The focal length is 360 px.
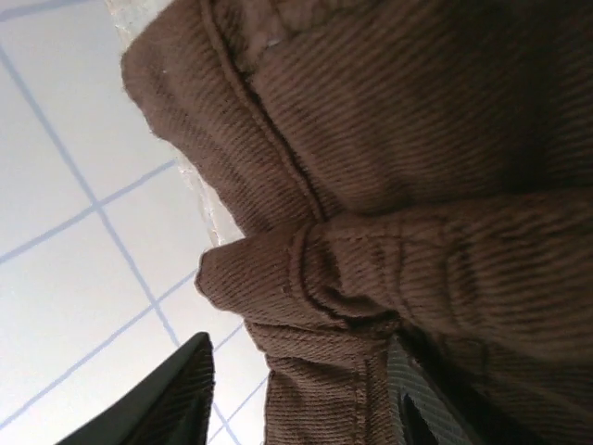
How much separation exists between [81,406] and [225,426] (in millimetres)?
129

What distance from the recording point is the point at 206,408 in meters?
0.09

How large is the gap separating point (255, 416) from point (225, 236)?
9.45 inches

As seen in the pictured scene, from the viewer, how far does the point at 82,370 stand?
19.9 centimetres

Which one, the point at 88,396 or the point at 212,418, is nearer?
the point at 88,396

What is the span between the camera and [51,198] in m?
0.17

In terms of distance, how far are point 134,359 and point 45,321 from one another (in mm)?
60

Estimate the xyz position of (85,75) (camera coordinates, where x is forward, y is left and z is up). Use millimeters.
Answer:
(167, 97, 70)

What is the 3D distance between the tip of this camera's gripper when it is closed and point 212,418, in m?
0.23

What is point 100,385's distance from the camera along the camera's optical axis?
209 mm

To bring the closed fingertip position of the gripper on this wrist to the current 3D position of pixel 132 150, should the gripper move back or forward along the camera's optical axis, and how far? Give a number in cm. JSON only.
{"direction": "forward", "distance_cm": 9.5}

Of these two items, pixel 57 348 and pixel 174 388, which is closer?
pixel 174 388

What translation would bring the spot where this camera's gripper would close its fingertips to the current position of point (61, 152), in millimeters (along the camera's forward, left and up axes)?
(72, 111, 67)

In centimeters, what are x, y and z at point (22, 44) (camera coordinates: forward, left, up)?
(14.8, 11.3, 7.5)

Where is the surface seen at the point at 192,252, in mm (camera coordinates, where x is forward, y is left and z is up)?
(233, 66, -17)

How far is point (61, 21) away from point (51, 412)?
0.19 metres

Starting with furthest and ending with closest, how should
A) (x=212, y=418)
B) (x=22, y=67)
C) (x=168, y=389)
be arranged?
1. (x=212, y=418)
2. (x=22, y=67)
3. (x=168, y=389)

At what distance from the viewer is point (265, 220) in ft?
0.26

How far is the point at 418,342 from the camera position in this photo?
0.269 feet

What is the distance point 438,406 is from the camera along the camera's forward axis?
6.2cm

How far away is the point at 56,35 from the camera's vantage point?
6.13 inches

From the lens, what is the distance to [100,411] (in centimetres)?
21.3

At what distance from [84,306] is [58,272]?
0.03 meters

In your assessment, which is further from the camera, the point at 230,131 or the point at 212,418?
the point at 212,418

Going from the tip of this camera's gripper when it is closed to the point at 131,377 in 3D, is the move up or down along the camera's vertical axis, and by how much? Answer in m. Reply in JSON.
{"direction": "down", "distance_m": 0.061}

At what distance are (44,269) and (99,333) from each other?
0.05m

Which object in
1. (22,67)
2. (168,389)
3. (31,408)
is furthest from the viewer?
(31,408)
